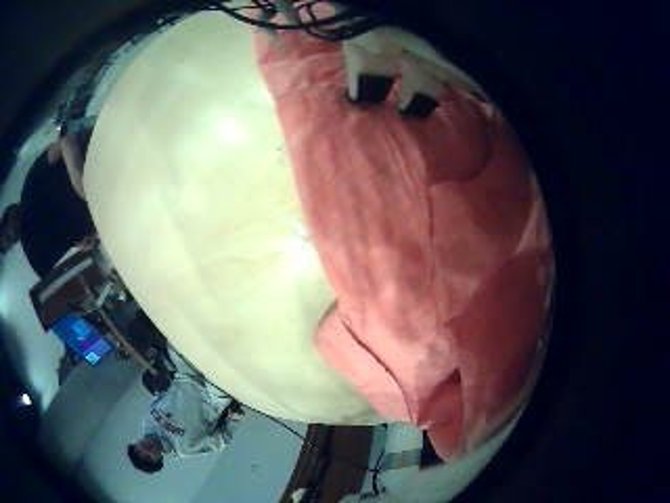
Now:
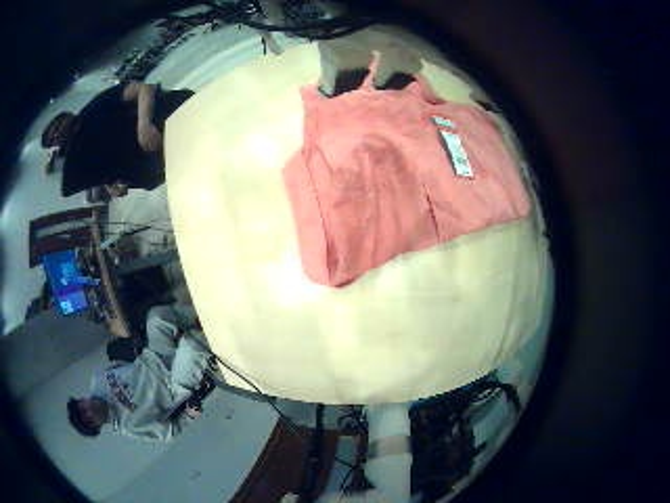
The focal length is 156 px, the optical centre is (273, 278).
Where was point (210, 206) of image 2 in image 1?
[154, 292]
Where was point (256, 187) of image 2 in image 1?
[182, 276]
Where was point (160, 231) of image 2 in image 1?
hidden
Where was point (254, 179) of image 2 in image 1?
[174, 264]
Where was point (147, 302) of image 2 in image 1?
hidden
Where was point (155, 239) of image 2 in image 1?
hidden
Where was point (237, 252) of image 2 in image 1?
[205, 341]
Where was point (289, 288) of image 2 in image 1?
[275, 374]
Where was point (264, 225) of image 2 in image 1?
[217, 321]
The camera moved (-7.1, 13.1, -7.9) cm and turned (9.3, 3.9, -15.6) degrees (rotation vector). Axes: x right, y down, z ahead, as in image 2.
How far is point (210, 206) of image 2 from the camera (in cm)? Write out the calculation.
Match in image 1: (154, 292)
Lens distortion: too large to triangulate
Depth by eye ≈ 25.2 cm
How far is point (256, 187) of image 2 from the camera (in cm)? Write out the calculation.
Match in image 1: (182, 276)
Lens distortion: too large to triangulate
Depth by eye ≈ 21.2 cm
